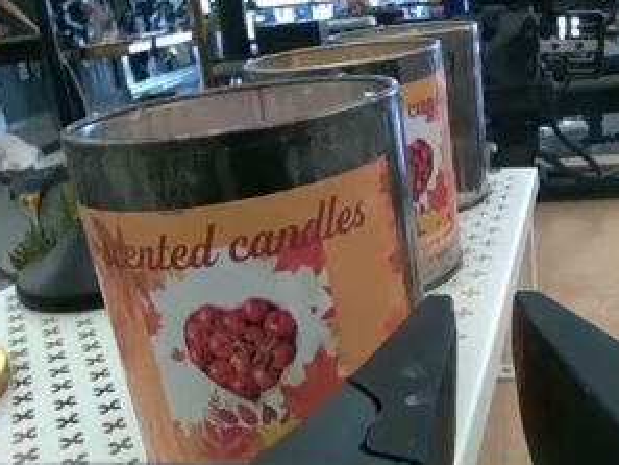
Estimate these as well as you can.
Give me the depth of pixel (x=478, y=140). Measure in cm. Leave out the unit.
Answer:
33.0
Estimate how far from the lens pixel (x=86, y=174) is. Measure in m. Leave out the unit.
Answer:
0.132
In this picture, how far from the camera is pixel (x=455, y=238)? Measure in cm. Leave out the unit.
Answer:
26.4
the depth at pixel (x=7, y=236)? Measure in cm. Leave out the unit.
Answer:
345.1
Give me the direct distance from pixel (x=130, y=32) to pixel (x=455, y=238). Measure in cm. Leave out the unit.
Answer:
508.3
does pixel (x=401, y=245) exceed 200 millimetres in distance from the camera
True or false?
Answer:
False.
